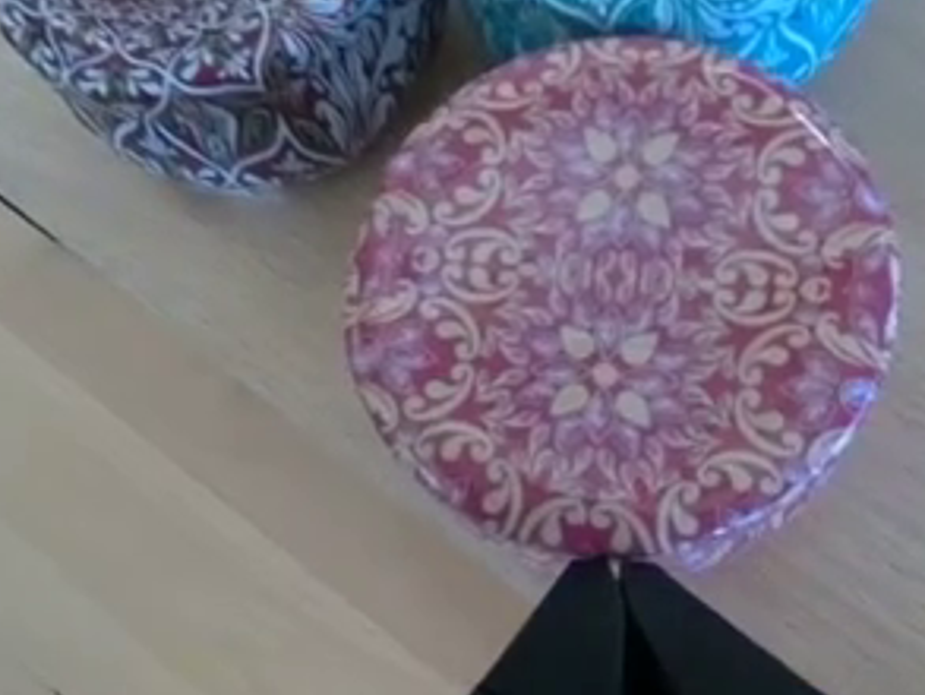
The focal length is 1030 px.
(1) If the image were mistakenly rotated 180 degrees, which side of centre would the red patterned jar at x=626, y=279 land on, right or left?
Solution: left
(2) Suppose the robot wants the red patterned jar dead centre in its view. Should it rotate the camera right or left?
Solution: right
